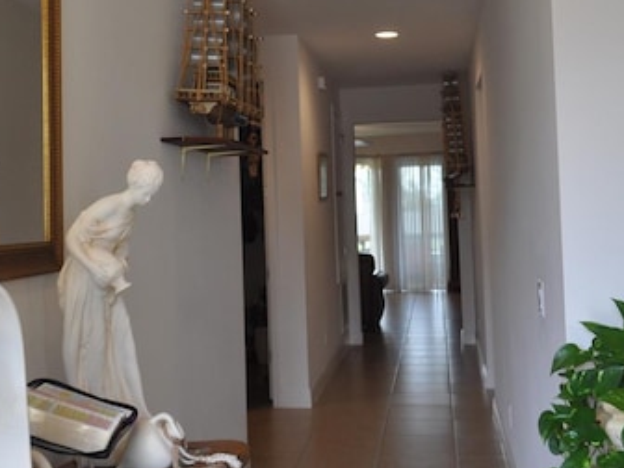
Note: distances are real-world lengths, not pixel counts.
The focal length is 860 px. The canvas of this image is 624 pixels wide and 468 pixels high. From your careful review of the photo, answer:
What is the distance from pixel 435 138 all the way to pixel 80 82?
11.6 meters

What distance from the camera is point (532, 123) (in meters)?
2.91

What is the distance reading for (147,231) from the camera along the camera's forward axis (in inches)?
118

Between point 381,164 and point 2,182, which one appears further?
point 381,164

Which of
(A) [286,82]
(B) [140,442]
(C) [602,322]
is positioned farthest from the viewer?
(A) [286,82]

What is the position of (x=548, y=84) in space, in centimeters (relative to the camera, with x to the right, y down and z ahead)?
(66, -42, 243)

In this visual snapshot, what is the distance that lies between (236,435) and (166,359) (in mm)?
1193

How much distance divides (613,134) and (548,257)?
0.50 metres

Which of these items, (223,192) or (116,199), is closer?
(116,199)

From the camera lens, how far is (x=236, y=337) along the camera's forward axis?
14.0 feet

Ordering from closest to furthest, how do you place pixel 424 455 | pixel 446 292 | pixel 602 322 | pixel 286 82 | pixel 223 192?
pixel 602 322 → pixel 223 192 → pixel 424 455 → pixel 286 82 → pixel 446 292

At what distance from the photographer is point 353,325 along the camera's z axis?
29.5 ft

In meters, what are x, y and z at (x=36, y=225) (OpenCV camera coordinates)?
(-0.70, -0.02, 2.14)

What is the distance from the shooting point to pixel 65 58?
2340 mm

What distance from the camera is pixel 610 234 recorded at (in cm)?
229

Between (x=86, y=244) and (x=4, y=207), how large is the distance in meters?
0.23

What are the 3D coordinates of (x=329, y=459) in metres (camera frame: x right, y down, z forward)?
(0.09, 1.24, 4.86)

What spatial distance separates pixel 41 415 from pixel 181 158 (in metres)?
1.94

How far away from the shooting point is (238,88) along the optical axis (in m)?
3.60

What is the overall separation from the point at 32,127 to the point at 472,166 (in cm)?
582

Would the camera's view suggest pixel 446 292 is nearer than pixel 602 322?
No

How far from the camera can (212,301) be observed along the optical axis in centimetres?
383

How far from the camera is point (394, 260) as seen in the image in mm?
14885
